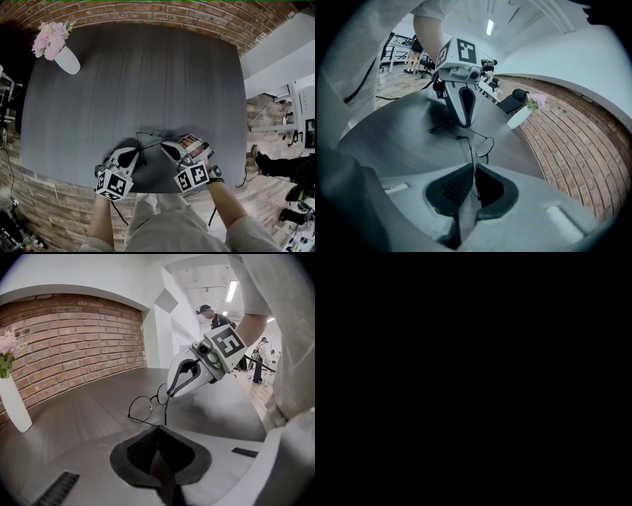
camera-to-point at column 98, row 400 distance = 24.6 cm
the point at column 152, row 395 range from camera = 26.1 cm
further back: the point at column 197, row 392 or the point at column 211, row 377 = The point at column 197, row 392
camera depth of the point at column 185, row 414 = 16.3 cm
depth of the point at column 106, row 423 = 14.8 cm
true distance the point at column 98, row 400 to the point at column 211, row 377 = 34.5 cm
